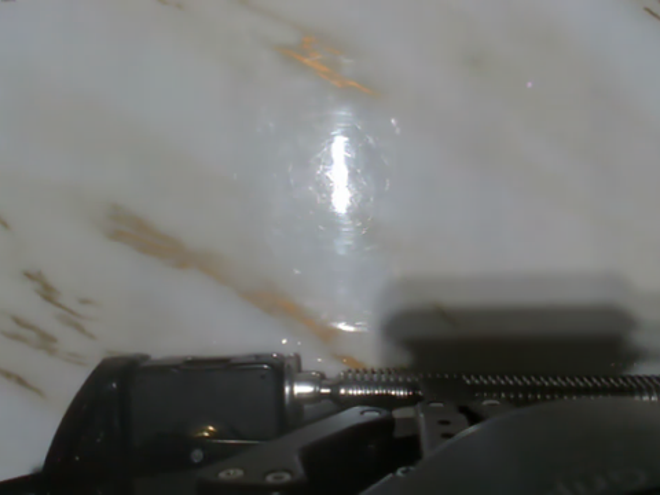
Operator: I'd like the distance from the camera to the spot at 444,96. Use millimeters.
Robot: Looks like 239 mm.
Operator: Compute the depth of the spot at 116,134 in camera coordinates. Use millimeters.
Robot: Depth: 246 mm.
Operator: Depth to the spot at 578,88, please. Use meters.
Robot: 0.237 m or so.
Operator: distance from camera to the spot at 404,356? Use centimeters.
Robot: About 24.0 cm.
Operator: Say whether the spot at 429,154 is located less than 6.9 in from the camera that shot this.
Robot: No
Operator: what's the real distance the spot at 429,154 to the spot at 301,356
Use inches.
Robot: Estimated: 3.7 in.
